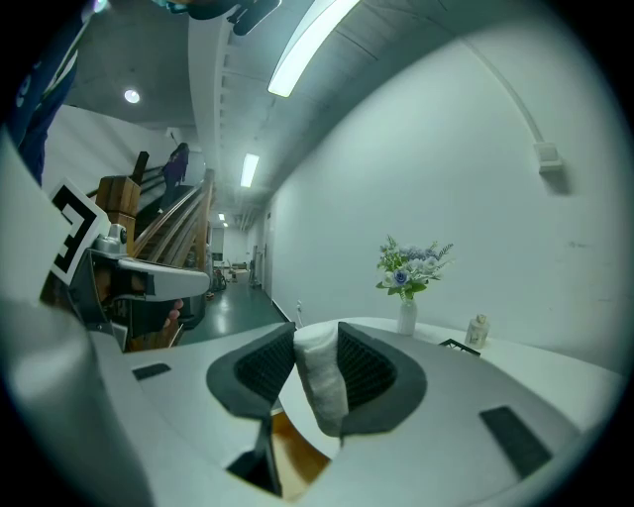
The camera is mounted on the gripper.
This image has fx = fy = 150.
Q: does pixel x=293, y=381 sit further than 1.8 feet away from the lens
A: nope
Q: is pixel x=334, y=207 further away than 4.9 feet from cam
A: nope
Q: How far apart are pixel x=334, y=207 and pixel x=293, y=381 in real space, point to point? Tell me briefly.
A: Straight line: 3.5 feet.
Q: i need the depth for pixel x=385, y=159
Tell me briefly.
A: Around 2.3 feet.
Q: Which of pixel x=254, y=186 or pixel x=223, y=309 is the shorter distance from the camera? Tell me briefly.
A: Pixel x=223, y=309, it seems.
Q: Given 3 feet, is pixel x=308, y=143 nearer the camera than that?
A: nope
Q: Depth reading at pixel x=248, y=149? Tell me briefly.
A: Depth: 6.3 feet.
